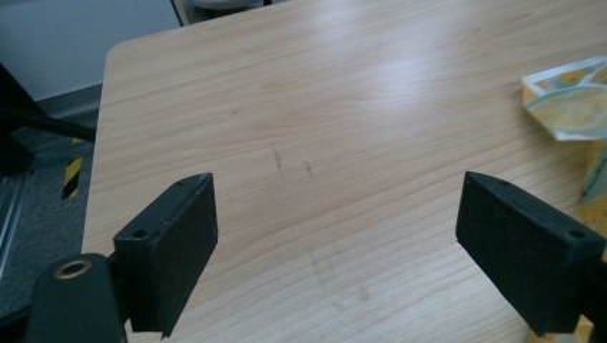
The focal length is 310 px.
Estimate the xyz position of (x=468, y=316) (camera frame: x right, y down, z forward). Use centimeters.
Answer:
(9.0, 7.9, 16.8)

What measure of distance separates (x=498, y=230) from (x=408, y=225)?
0.127 meters

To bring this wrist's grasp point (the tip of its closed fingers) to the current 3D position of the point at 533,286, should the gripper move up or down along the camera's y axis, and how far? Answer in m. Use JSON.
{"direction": "down", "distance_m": 0.019}

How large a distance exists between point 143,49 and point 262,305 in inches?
14.18

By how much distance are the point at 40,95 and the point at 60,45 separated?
20.9cm

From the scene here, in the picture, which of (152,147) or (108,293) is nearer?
(108,293)

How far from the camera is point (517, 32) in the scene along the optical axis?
0.335 m

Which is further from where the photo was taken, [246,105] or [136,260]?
[246,105]

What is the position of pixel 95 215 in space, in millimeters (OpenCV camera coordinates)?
(-158, 33, 233)

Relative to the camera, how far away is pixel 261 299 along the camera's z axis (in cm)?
18.4

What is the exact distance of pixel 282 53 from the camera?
0.351 meters

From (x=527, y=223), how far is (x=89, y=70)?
1.462 m

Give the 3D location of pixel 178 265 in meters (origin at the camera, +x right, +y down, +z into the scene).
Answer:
(-0.030, 0.022, 0.074)

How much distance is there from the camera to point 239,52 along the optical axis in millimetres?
363

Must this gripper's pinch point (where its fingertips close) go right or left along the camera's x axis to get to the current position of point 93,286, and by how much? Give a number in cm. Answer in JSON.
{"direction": "left", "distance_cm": 4.8}

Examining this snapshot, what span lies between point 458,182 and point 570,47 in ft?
0.725

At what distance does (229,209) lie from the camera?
22.6 centimetres

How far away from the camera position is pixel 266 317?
0.177m

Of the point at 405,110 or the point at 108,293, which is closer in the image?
the point at 108,293

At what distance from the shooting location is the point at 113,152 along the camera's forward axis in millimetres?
276

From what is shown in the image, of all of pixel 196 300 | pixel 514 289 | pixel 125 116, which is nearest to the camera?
pixel 514 289

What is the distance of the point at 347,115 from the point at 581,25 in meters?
0.286

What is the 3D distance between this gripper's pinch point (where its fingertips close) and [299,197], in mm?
114

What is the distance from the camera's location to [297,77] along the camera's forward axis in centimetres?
32.0

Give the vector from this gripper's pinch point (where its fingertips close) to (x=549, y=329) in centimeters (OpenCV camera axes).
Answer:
(4.4, 2.7, -4.7)

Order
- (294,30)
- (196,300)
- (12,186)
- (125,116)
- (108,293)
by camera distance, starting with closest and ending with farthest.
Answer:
1. (108,293)
2. (196,300)
3. (125,116)
4. (294,30)
5. (12,186)

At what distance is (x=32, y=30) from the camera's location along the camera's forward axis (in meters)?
1.020
